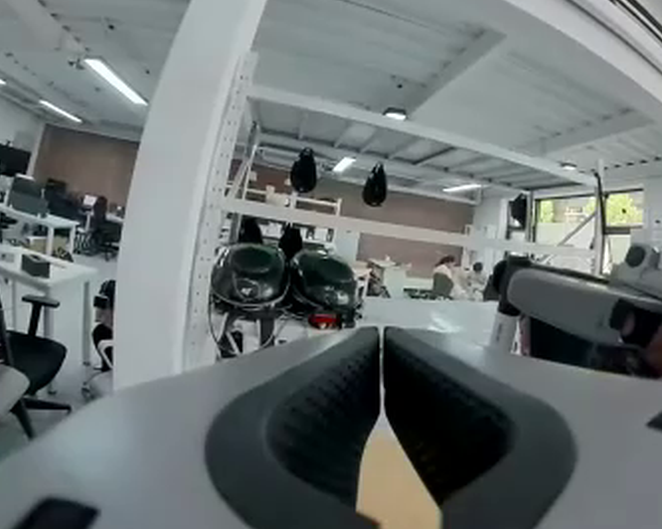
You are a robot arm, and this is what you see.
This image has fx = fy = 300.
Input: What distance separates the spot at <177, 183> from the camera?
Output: 0.89 m from the camera.
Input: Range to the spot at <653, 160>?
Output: It's roughly 2.72 m from the lens.
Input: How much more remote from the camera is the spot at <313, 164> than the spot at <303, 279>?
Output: Around 0.33 m, I think.
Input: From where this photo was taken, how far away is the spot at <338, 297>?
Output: The spot at <338, 297> sits about 1.22 m away.
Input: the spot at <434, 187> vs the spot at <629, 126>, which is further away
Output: The spot at <434, 187>, by depth.
